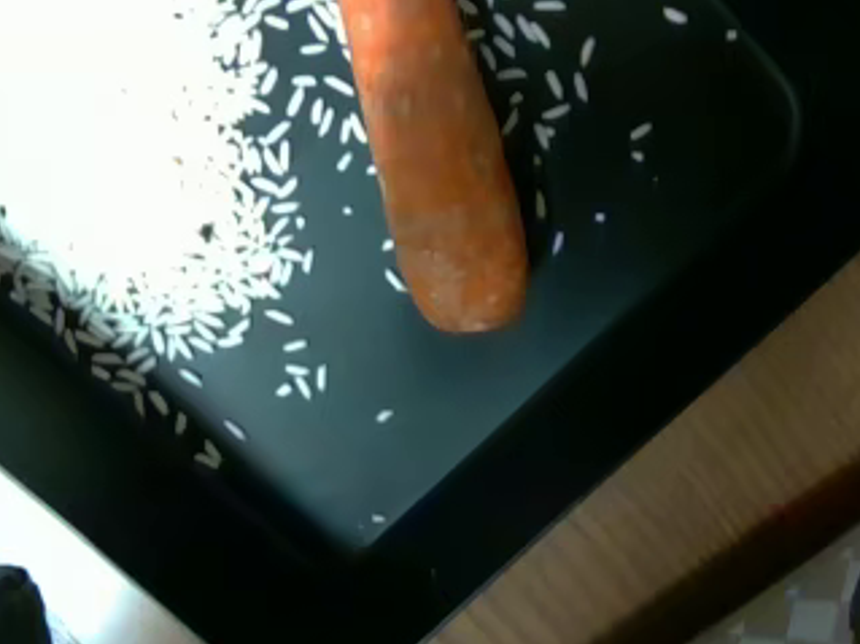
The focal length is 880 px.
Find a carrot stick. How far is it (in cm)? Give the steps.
Location: (430, 122)
Edges: (356, 81), (469, 54)
Size in the image = sqrt((469 - 356)^2 + (81 - 54)^2) = 116 px
Actual size: about 2.4 cm
Distance from the camera = focal length * actual size / size in the image = 880 * 2.4 / 116 = 18.2 cm
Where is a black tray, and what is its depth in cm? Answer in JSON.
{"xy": [311, 607], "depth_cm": 21.4}
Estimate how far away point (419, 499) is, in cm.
21.9
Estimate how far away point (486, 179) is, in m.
0.183
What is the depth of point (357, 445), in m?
0.216
